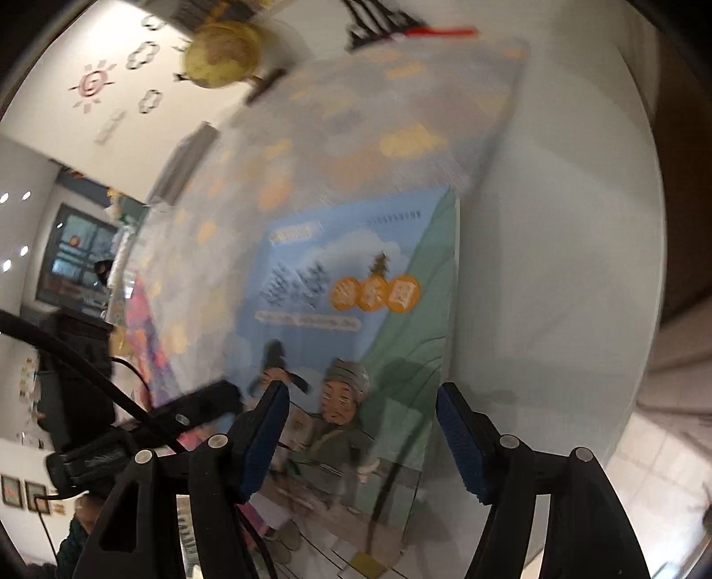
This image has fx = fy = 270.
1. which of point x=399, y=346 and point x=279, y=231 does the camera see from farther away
Point x=279, y=231
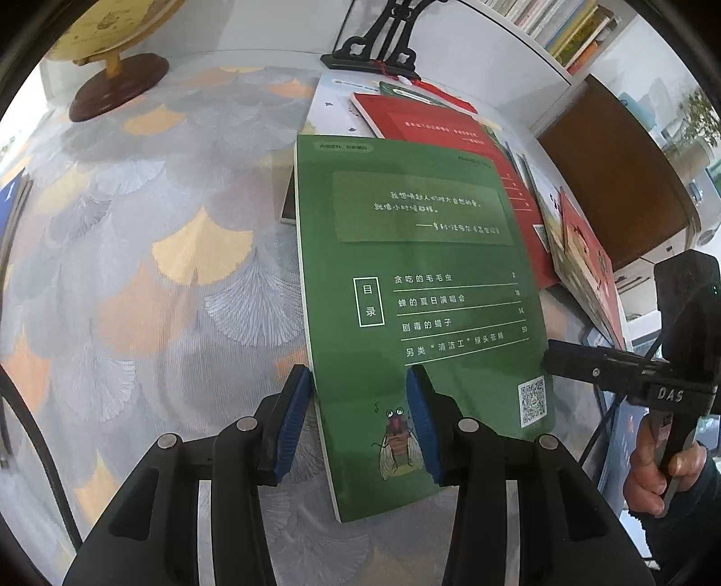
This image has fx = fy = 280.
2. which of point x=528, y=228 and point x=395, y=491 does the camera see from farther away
Point x=528, y=228
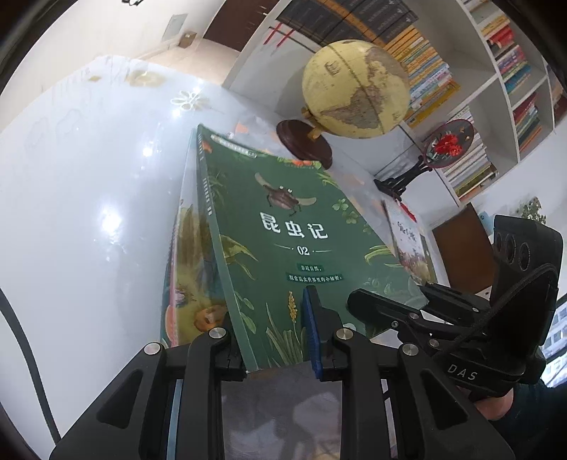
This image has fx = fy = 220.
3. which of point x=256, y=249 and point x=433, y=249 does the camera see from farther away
Point x=433, y=249
